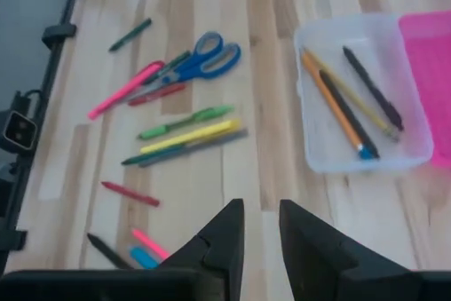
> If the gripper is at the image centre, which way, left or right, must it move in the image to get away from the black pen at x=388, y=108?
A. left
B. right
A
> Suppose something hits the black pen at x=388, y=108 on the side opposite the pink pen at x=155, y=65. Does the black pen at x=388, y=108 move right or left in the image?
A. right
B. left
B
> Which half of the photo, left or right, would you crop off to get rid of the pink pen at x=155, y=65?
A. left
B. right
A
